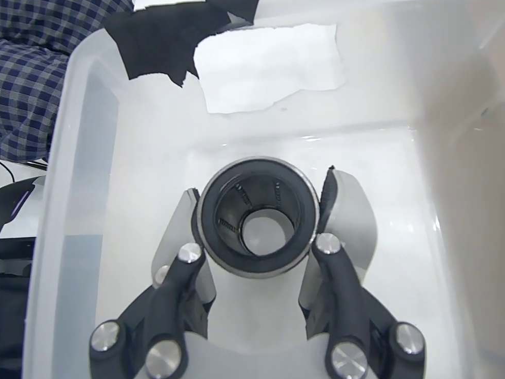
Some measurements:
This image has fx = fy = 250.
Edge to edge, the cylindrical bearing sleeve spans 5.1 cm.
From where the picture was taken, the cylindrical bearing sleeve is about 9.9 cm away.
